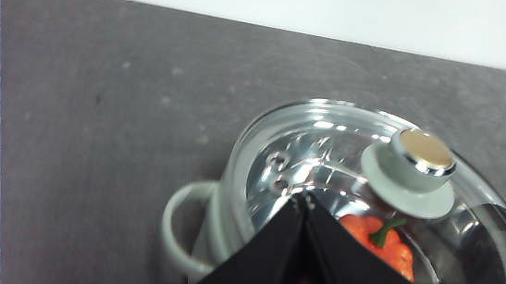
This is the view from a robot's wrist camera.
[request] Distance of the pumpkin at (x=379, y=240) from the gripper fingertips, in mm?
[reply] About 207 millimeters from the pumpkin at (x=379, y=240).
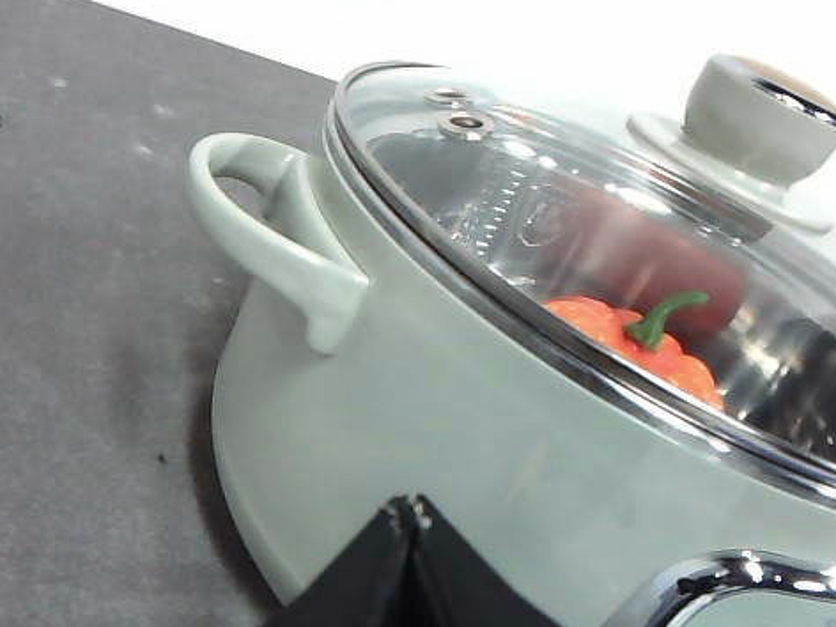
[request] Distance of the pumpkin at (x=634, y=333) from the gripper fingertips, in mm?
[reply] About 175 millimeters from the pumpkin at (x=634, y=333).
